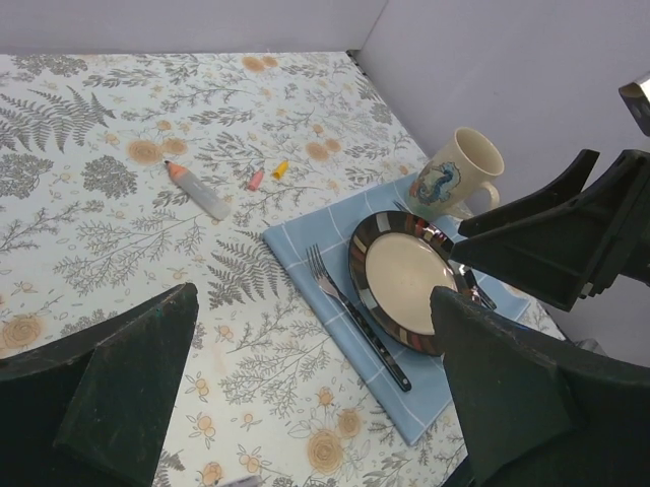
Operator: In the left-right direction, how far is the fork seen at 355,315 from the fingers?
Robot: right by 4.9 cm
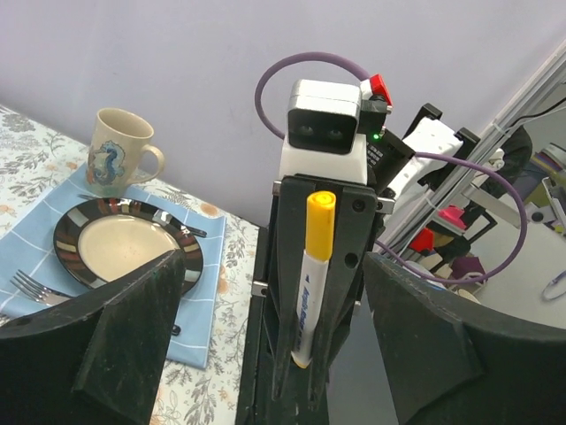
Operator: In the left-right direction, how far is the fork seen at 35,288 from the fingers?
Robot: left by 29.9 cm
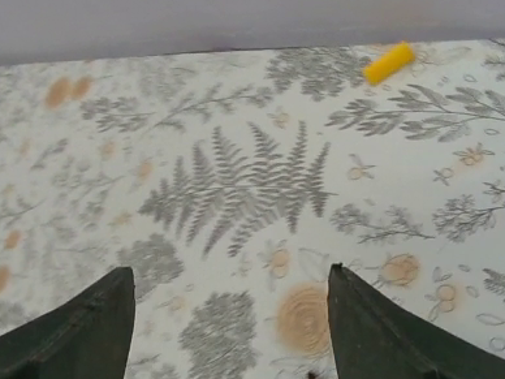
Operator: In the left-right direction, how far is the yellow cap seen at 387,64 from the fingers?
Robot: right by 9.2 cm
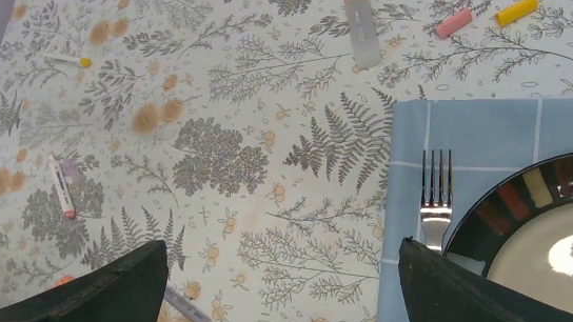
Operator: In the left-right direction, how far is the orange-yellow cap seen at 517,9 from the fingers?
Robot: right by 19.2 cm
